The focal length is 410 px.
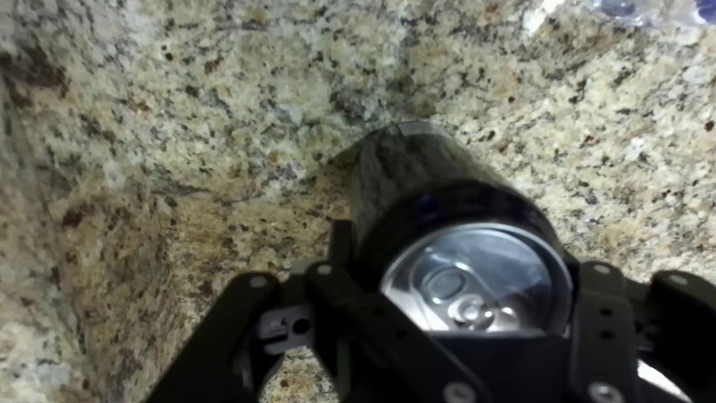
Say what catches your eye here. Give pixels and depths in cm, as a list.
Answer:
- can (464,224): 11.2 cm

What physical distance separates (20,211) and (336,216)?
0.141m

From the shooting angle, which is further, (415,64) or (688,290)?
(415,64)

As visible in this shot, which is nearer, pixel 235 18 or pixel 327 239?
pixel 235 18

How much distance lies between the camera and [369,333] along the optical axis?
87mm

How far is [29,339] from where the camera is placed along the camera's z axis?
0.404ft

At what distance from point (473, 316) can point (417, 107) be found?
4.82 inches

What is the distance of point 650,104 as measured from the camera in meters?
0.215

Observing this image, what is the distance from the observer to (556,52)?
20.4cm

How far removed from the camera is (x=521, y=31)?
0.200 metres

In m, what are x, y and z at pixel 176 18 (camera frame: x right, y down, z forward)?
(-0.086, -0.086, 0.192)

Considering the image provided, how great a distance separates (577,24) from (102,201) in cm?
23.5

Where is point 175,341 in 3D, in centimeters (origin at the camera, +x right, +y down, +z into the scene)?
(-10.7, 8.1, 23.9)

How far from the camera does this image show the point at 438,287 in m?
0.118

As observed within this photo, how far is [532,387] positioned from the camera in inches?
3.20

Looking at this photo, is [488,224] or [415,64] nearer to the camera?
[488,224]

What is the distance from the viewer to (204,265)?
239 mm
